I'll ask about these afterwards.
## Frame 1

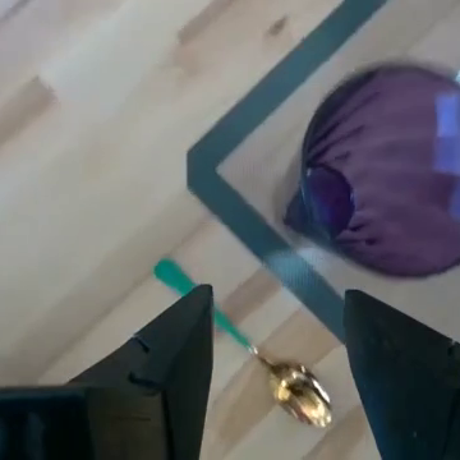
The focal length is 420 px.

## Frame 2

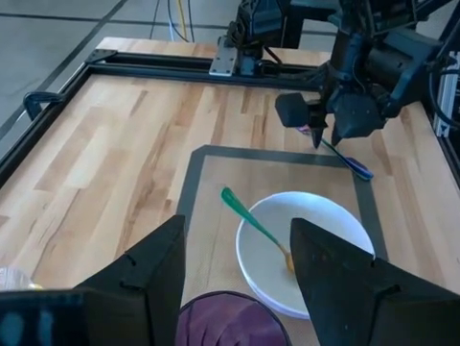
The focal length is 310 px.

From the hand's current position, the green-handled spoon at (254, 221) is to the right.
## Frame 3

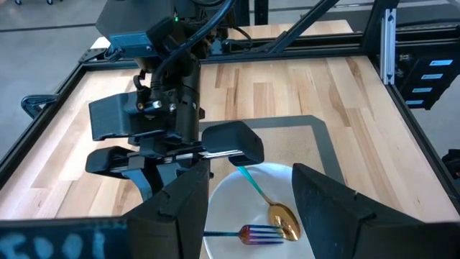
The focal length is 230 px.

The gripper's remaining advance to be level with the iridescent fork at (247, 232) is 12.8 cm.
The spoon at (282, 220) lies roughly 22.3 cm from the fingertips.
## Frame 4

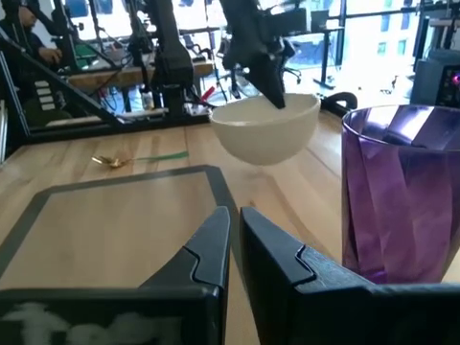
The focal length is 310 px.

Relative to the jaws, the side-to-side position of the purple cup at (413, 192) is 10.2 cm right.
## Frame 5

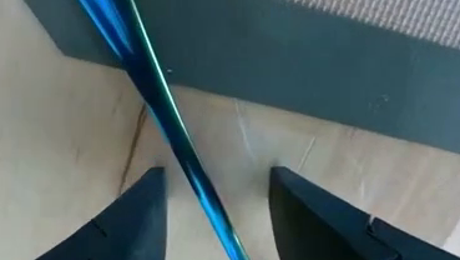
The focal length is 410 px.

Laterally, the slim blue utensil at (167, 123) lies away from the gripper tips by 1.5 cm left.
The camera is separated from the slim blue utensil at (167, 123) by 9.6 cm.
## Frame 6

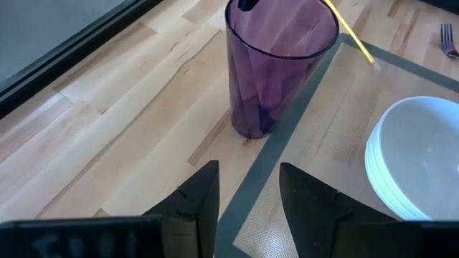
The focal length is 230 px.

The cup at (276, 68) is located 9.2 cm from the end effector's fingertips.
